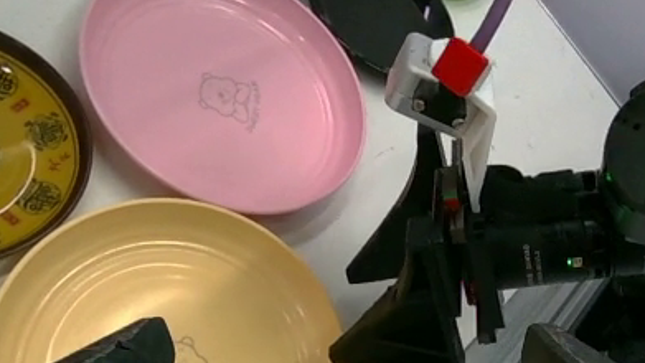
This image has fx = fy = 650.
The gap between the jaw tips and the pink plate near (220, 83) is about 0.351 m.
